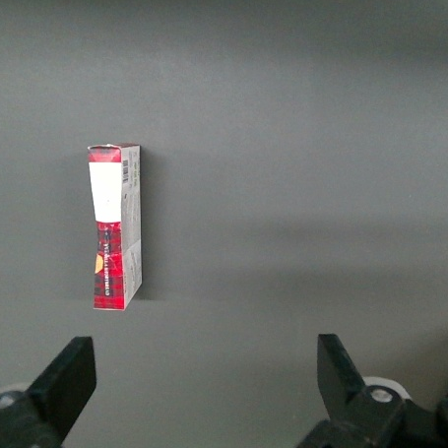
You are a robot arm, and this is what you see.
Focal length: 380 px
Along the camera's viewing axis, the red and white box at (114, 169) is 17 inches out.
